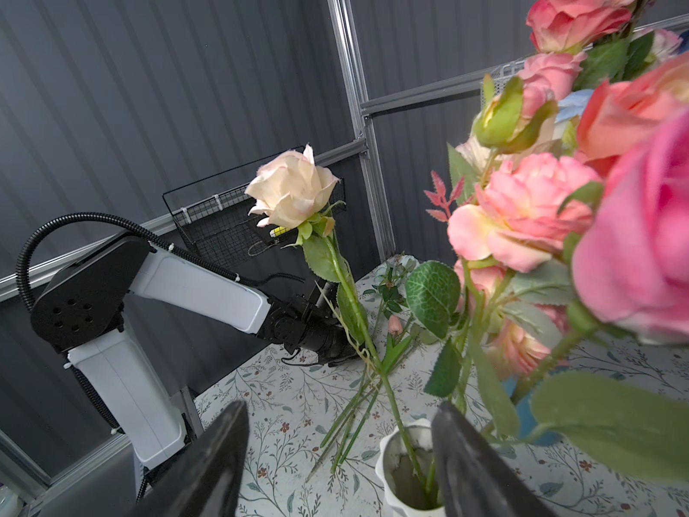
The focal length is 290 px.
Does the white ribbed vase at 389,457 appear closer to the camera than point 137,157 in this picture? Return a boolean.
True
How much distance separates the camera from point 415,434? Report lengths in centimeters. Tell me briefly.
The picture puts point 415,434 at a depth of 25.4 cm.
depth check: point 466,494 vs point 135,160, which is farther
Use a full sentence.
Of point 466,494 and point 135,160, the one farther from the camera is point 135,160.
